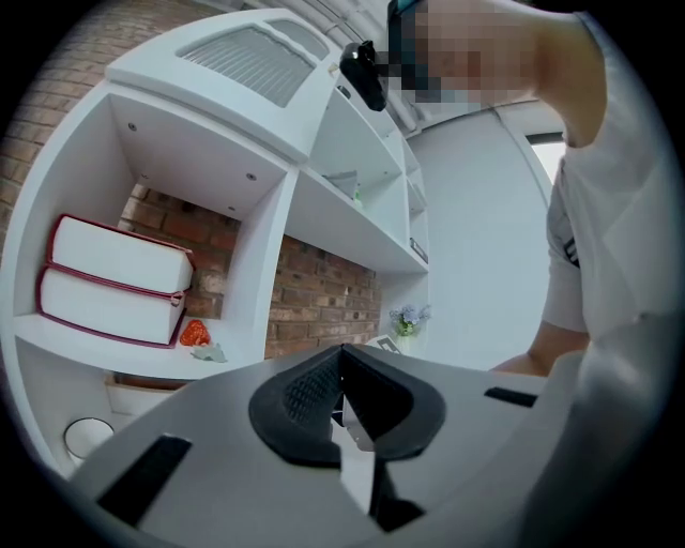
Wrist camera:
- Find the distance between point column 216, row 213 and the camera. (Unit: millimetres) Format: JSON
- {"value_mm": 357}
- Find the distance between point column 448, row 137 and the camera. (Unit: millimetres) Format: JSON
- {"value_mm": 1008}
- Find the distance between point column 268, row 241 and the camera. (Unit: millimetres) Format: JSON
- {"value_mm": 167}
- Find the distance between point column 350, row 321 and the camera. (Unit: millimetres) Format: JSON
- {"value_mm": 731}
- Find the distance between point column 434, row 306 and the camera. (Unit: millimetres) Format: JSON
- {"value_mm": 921}
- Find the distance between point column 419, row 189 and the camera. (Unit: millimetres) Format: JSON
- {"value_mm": 630}
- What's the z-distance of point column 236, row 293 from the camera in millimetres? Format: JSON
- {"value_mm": 227}
